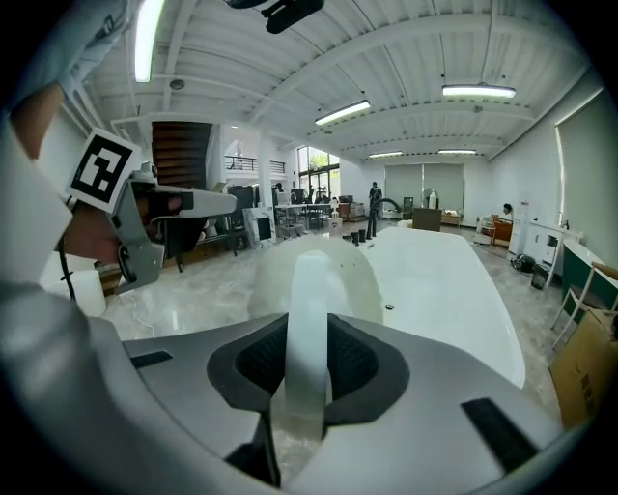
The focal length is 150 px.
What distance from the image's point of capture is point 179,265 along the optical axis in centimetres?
174.2

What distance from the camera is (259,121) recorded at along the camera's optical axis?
2.656 m

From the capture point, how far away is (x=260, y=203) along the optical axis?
287.1 centimetres

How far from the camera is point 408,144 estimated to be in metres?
3.842

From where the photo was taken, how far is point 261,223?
2640 millimetres

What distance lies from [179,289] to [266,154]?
3.103m

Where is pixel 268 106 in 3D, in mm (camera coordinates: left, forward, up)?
(767, 2063, 2441)

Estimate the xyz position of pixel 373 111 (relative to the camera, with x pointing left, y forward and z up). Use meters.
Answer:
(-1.369, 2.447, 2.830)

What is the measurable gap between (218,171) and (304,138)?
8.398 ft

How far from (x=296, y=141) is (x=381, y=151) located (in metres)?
3.330

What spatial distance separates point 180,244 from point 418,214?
2.775 metres

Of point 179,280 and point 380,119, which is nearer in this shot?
point 179,280

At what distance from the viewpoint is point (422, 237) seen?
3.273ft

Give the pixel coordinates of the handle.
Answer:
[310,318]

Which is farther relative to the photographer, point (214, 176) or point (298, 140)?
point (298, 140)

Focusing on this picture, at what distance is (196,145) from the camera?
2.517 m

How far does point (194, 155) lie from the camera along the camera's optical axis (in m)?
2.683

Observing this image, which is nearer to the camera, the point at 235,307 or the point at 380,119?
the point at 235,307
